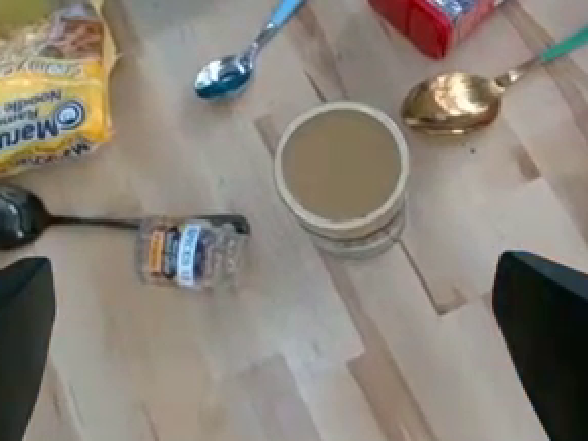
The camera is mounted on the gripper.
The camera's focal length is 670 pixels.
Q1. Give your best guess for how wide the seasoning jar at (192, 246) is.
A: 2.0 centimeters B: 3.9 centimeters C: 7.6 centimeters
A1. B

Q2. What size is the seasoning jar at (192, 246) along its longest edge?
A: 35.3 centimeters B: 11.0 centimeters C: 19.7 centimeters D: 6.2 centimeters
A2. D

